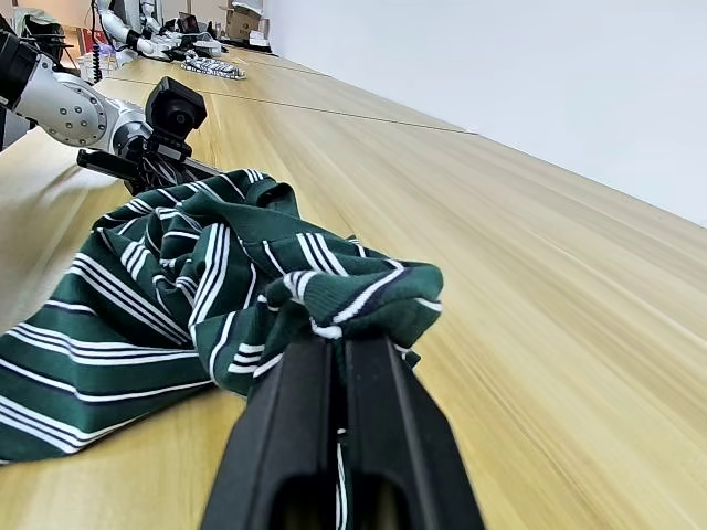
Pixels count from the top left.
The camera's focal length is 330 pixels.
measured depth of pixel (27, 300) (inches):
8.1
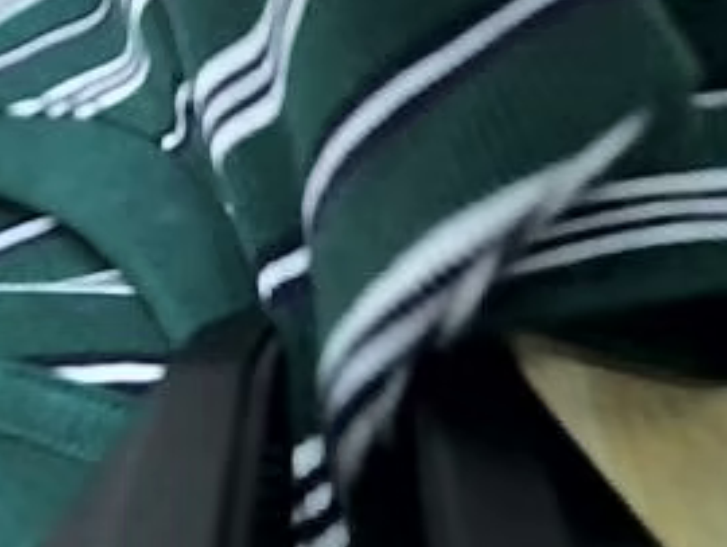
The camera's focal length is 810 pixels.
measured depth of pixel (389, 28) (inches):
3.1
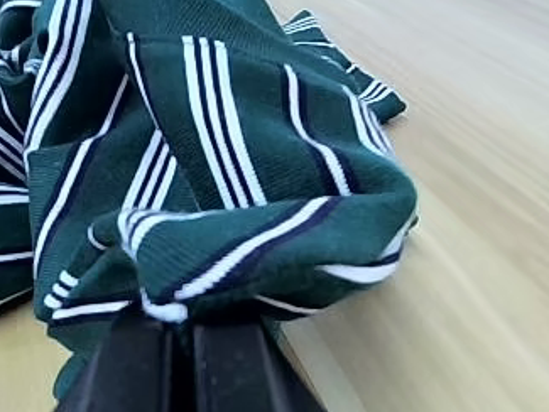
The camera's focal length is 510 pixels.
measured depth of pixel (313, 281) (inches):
3.4
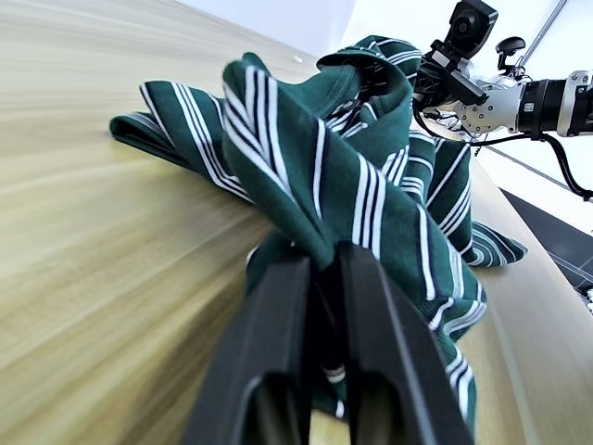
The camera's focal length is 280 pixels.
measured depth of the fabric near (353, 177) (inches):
3.8
